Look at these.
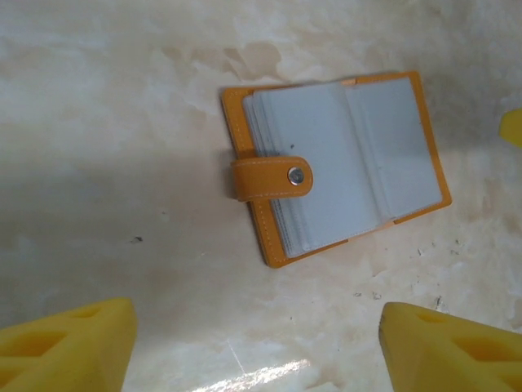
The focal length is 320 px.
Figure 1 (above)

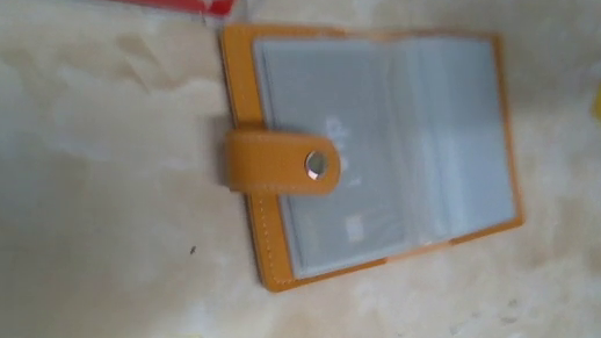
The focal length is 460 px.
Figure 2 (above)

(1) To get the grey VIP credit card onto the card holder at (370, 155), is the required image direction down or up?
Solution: down
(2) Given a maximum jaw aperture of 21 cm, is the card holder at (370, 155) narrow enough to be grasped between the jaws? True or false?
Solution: true
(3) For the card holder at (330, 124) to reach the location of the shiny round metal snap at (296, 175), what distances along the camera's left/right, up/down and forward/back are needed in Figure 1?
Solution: left 2.5 cm, then down 3.4 cm, then back 3.1 cm
